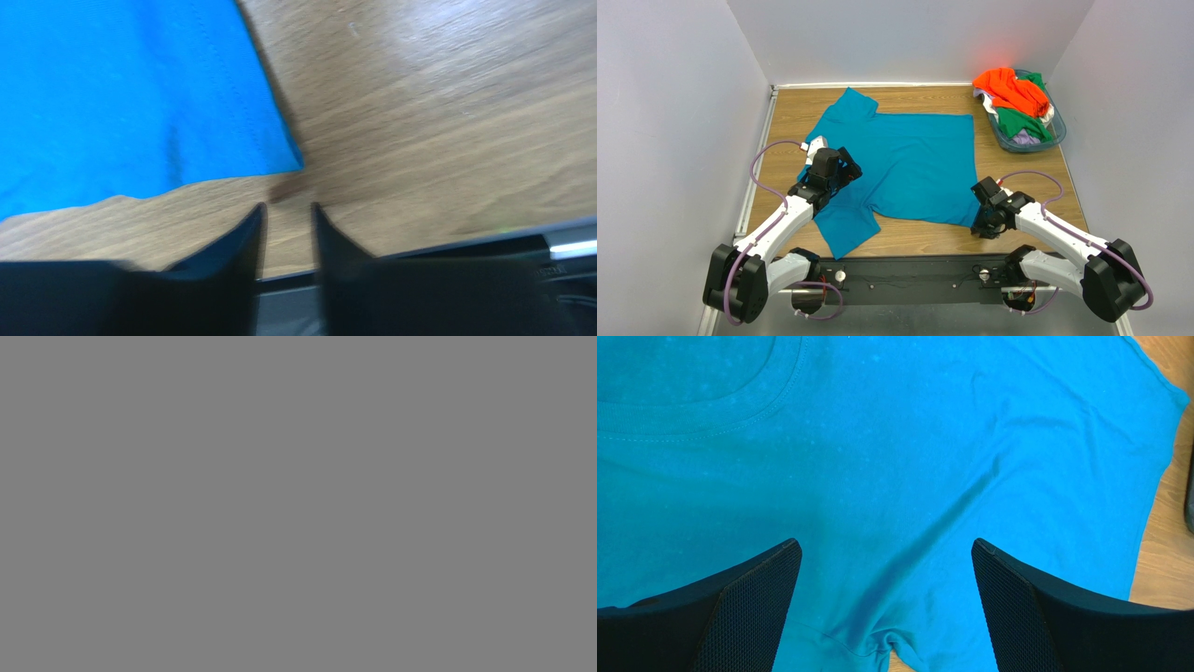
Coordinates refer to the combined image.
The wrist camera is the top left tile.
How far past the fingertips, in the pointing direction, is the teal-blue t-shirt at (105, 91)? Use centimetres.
2.6 centimetres.
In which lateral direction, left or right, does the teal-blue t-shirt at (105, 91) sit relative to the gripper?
Left.
